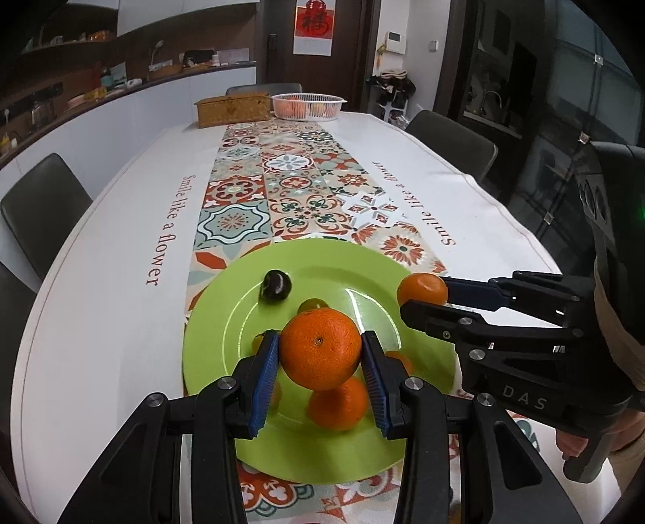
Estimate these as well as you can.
Width across the dark fruit at (276, 284), please. Answer in centimeters.

Close to 2.5cm.

Which is nearer to us in this shot, the white basket at (294, 106) or the dark fruit at (276, 284)?

It's the dark fruit.

How far away does the wicker box at (252, 106) sit from the point where this was shot? Answer in centimeters.

67.2cm.

